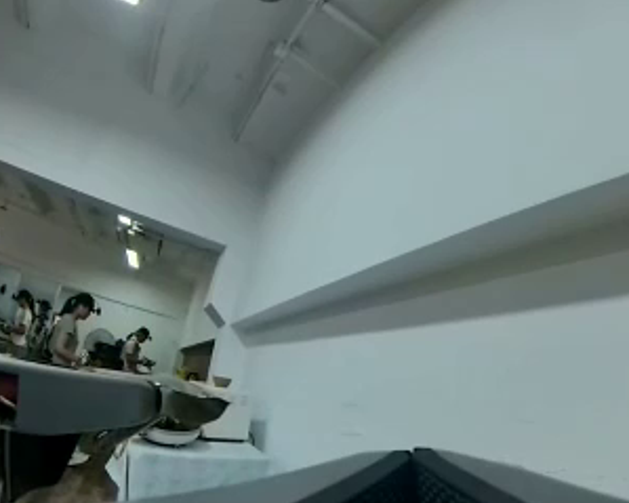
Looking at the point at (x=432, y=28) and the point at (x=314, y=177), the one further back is the point at (x=314, y=177).
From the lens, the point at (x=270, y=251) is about 2.1 metres away.
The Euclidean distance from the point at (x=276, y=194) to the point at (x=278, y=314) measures 1.1 metres.
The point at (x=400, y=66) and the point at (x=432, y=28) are 0.2 metres apart.
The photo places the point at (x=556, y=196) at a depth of 0.5 metres.
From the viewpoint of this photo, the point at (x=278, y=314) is 1.8 metres away.
